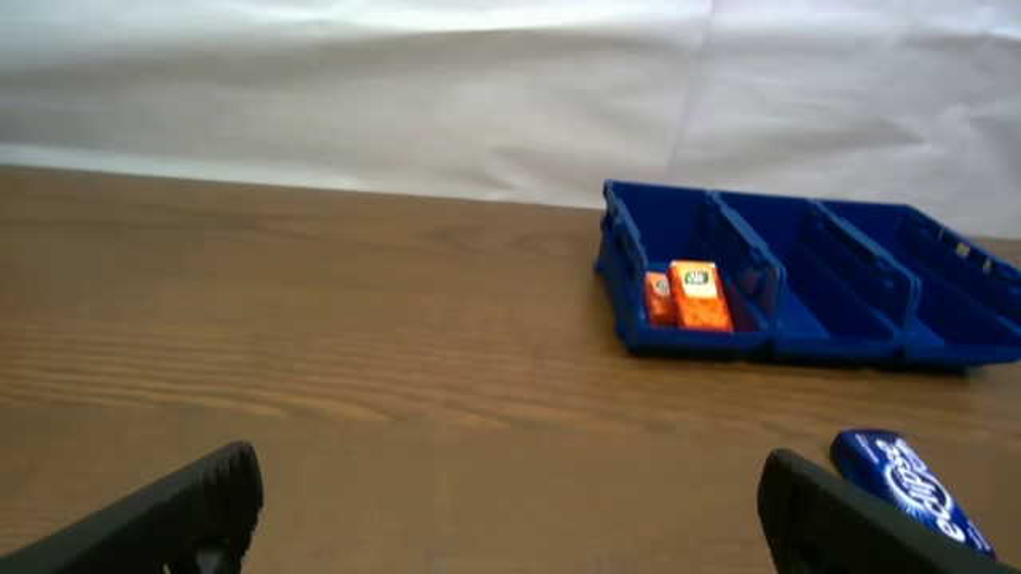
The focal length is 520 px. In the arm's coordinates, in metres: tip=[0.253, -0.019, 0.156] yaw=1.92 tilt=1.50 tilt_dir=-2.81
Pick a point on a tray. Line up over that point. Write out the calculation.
Tray: pixel (838, 295)
Where the gripper would land: below the image
Gap right in the image ≈ 0.280 m
Gap up in the image ≈ 0.318 m
Image right, in the arm's axes = (cos(yaw), sin(yaw)) = (cos(1.92), sin(1.92)) = (-0.342, 0.940)
Image up, in the arm's axes = (-sin(yaw), cos(yaw)) = (-0.940, -0.342)
Move = gap right × image right + gap up × image up = 0.280 × (-0.342, 0.940) + 0.318 × (-0.940, -0.342) = (-0.395, 0.154) m
Goal = tip + move = (0.253, -0.019) + (-0.395, 0.154) = (-0.142, 0.135) m
Length of the move = √((-0.395)² + 0.154²) = 0.424 m
Lined up before moving (within 0.02 m)? 0.424 ≥ 0.02, so no
